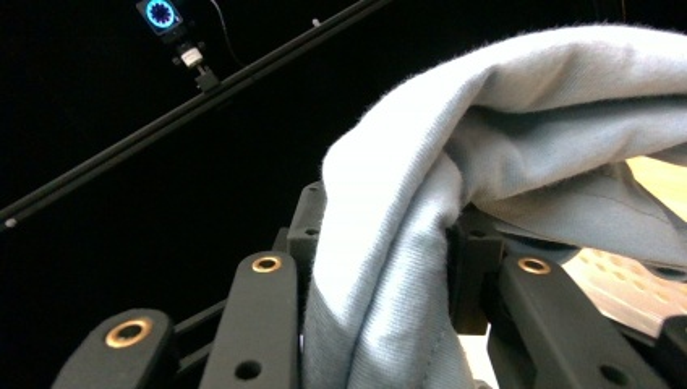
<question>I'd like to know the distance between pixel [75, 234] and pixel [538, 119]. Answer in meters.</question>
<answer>1.085 m</answer>
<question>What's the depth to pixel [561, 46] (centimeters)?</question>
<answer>6.7 cm</answer>
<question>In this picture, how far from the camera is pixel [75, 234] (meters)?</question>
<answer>0.883 m</answer>
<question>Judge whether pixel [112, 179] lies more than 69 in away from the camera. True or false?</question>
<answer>false</answer>
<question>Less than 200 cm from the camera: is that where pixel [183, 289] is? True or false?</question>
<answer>true</answer>
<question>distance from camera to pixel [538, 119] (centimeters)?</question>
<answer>8.3 cm</answer>
